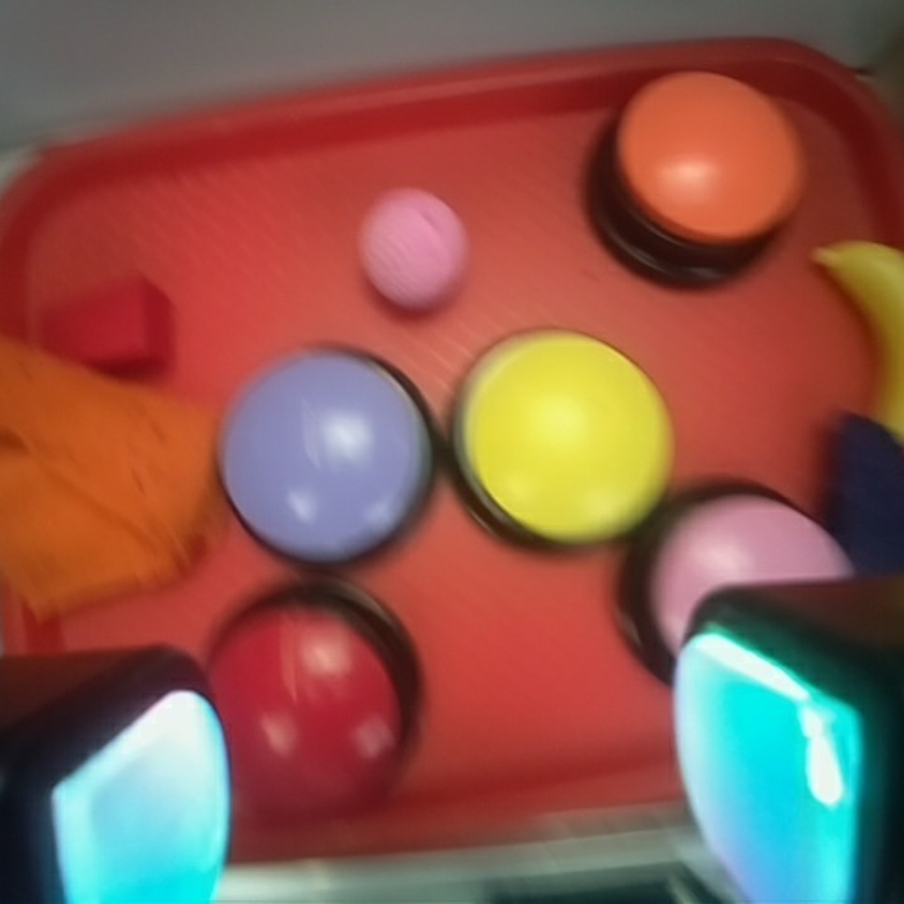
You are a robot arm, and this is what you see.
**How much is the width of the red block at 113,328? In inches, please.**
1.4

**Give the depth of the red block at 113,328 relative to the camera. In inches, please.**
9.6

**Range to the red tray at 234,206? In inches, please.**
10.5

